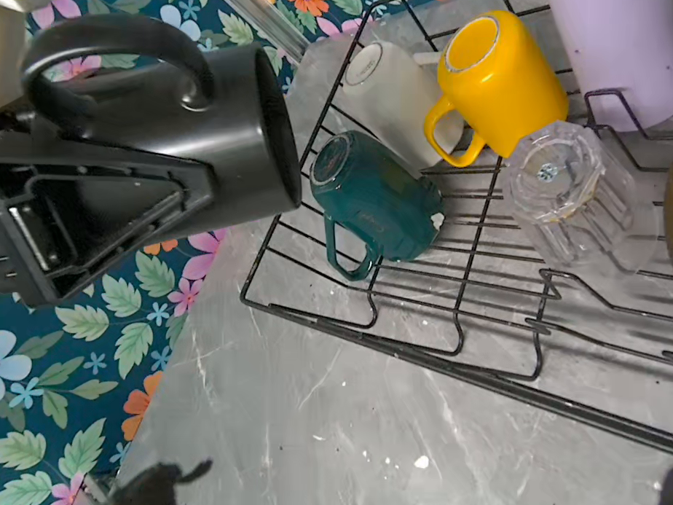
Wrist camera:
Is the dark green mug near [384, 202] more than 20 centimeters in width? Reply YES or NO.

NO.

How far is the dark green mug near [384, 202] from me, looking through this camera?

Roughly 42.2 centimeters.

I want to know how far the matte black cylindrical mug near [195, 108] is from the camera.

Roughly 20.6 centimeters.

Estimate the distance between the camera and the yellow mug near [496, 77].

Roughly 36.9 centimeters.

